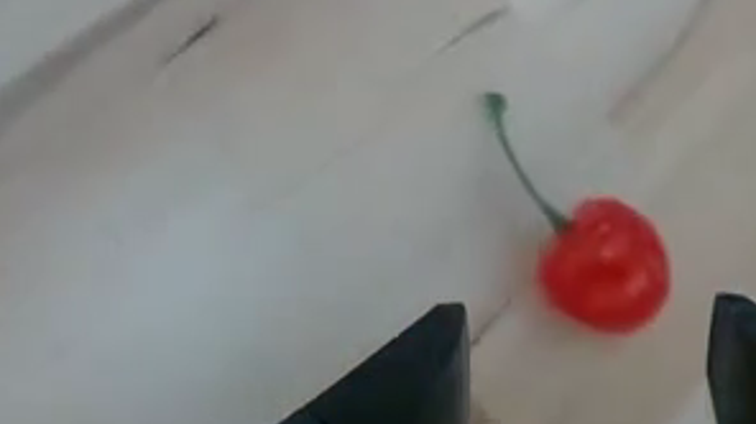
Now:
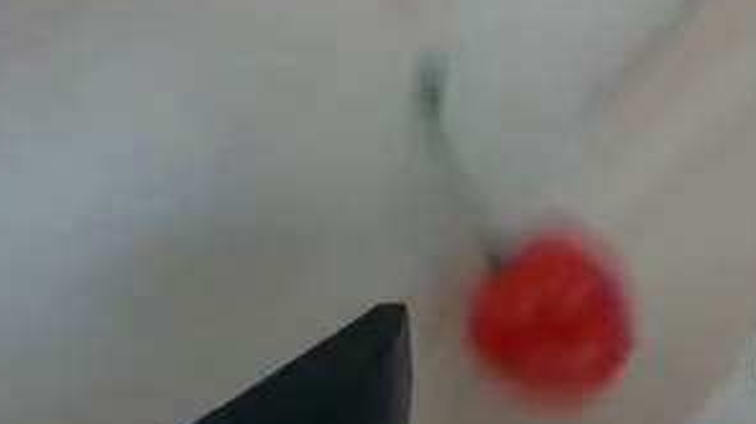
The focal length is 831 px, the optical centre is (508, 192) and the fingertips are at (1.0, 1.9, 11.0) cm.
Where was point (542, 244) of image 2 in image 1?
[590, 203]
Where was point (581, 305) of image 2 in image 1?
[616, 247]
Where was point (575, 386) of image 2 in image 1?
[619, 315]
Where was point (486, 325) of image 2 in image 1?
[548, 270]
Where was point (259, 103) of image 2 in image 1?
[365, 131]
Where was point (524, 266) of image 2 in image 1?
[573, 224]
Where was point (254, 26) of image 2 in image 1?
[358, 77]
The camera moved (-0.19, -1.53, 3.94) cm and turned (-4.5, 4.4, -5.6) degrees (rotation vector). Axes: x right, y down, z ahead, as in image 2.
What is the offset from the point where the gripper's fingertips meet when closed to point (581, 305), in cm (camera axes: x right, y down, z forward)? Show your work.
Match in image 1: (616, 247)
Lens distortion: small
With the camera's turn undone = (616, 247) rotated by (4.5, -4.4, 5.6) degrees = (549, 189)
Parallax in y = 189 - 305 = -116 px
Pixels from centre = 189 - 192 = -3 px
Depth = (focal length × move down - pixels from centre × move ahead) / parallax = (831 × (-1.53) - (-3) × 3.94) / (-116) = (-1271.43 - (-11.82)) / (-116) = -1259.61 / (-116) = 10.9 cm
Right of the camera = (x - centre x) × depth / focal length = (581 - 508) × 10.9 / 831 = 1.0 cm
Down from the camera = (y - centre y) × depth / focal length = (305 - 192) × 10.9 / 831 = 1.5 cm
Offset = (right, down, depth) - fingertips = (1.0, 1.5, 10.9) - (1.0, 1.9, 11.0) = (0.0, -0.4, -0.1) cm
If I closed now, would that point be between the fingertips? yes
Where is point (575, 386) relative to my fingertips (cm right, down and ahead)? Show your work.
Match in image 1: (619, 315)
Lens distortion: small
With the camera's turn undone = (619, 315) rotated by (4.5, -4.4, 5.6) degrees = (545, 255)
Parallax in y = 255 - 386 = -131 px
Pixels from centre = 255 - 192 = 63 px
Depth = (focal length × move down - pixels from centre × move ahead) / parallax = (831 × (-1.53) - 63 × 3.94) / (-131) = (-1271.43 - 248.22) / (-131) = -1519.65 / (-131) = 11.6 cm
Right of the camera = (x - centre x) × depth / focal length = (575 - 508) × 11.6 / 831 = 0.9 cm
Down from the camera = (y - centre y) × depth / focal length = (386 - 192) × 11.6 / 831 = 2.7 cm
Offset = (right, down, depth) - fingertips = (0.9, 2.7, 11.6) - (1.0, 1.9, 11.0) = (-0.1, 0.8, 0.6) cm
If I closed now, would that point be between the fingertips? yes
